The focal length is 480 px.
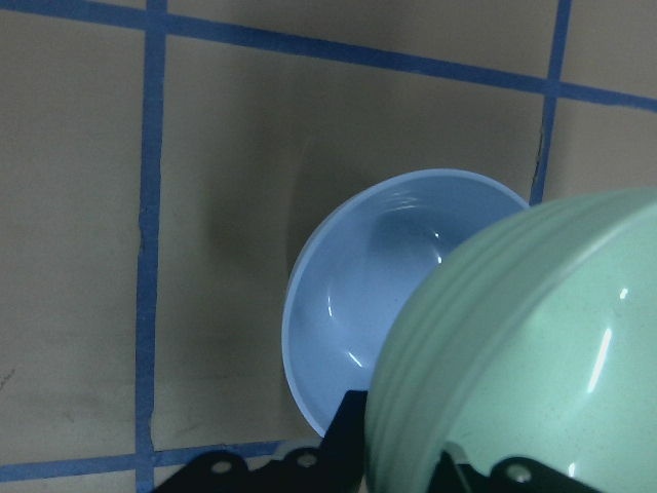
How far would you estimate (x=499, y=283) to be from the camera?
0.105 meters

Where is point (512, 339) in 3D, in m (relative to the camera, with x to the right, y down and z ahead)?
(0.062, 0.031, 0.162)

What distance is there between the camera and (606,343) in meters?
0.165

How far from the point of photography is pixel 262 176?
0.265 metres

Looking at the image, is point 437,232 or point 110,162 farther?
point 437,232

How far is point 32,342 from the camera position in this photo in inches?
9.81

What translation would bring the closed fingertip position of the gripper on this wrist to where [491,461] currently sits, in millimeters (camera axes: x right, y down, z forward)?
(43, 17, 6)

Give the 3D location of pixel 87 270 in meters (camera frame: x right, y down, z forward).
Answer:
(-0.128, 0.012, 0.250)

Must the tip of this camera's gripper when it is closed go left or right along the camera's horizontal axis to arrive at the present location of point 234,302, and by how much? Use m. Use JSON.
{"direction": "left", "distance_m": 0.068}

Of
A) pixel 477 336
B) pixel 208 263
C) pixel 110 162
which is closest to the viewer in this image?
pixel 477 336

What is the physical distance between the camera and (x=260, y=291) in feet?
0.910

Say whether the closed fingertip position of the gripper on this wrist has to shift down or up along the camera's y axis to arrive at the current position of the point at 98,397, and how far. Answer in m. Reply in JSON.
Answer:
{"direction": "down", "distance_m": 0.026}

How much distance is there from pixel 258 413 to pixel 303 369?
6.5cm

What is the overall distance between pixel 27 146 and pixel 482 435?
9.49 inches

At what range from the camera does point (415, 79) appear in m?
0.280

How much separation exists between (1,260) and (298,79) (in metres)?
0.179

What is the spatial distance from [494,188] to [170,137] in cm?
16.7

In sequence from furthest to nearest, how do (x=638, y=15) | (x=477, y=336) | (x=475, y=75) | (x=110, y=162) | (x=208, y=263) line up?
(x=638, y=15) → (x=475, y=75) → (x=208, y=263) → (x=110, y=162) → (x=477, y=336)

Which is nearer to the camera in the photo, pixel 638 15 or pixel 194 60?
pixel 194 60

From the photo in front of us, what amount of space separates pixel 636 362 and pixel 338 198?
168 mm

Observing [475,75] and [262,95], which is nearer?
[262,95]

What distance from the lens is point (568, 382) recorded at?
16.7 centimetres

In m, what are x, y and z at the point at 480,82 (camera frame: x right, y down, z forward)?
(0.092, -0.102, 0.292)

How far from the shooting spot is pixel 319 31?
0.260 meters

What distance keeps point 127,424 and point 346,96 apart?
0.225 meters

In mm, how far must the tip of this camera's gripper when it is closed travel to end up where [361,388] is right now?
119

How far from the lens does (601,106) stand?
1.051ft
